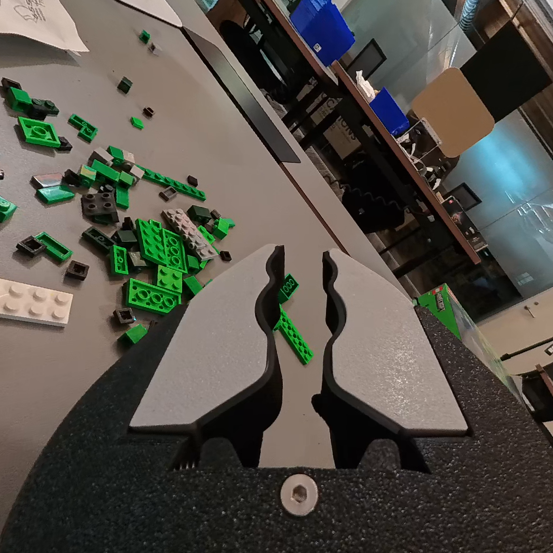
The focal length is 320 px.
<question>I want to know how far the spot at [142, 186] is from the spot at [487, 320]. (in inches) Roughly is fine.</question>
<answer>164 inches</answer>
<question>Depth comparison between the spot at [142, 186] and the spot at [459, 294]: which is farther?</question>
<answer>The spot at [459, 294]</answer>
<question>Tell me the distance between the camera and the spot at [265, 397]. (in inches) Roughly is fine.</question>
<answer>3 inches</answer>
<question>Distance, the spot at [459, 294] to the spot at [71, 283]? (in inches) Roughly is fine.</question>
<answer>167 inches</answer>
<question>The spot at [348, 423] — depth? (in inches) Roughly is fine.</question>
<answer>3 inches</answer>
